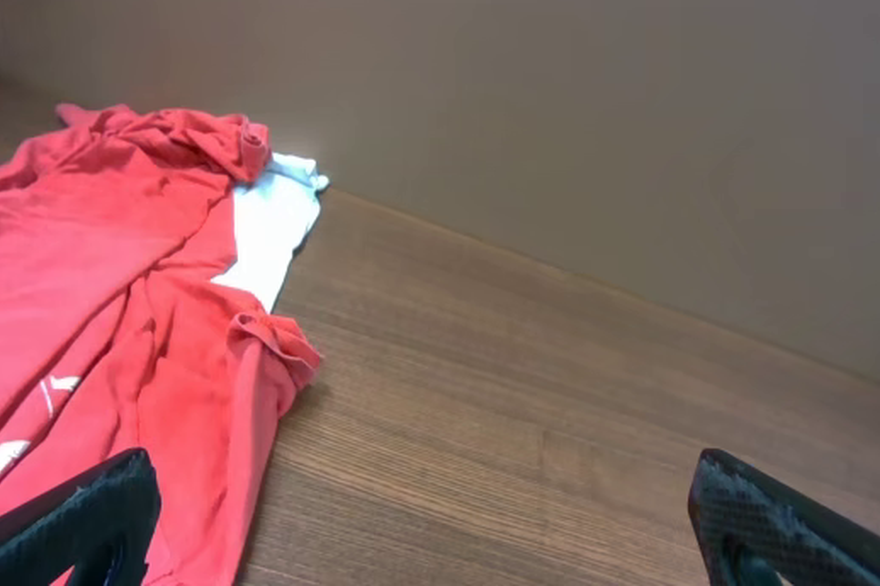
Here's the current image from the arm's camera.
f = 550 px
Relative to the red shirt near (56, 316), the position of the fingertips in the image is lower.
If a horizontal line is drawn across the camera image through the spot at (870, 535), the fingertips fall above it.
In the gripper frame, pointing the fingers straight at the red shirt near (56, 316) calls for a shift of 0.193 m left and 0.070 m down.
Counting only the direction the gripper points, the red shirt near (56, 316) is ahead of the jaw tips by 0.177 m.
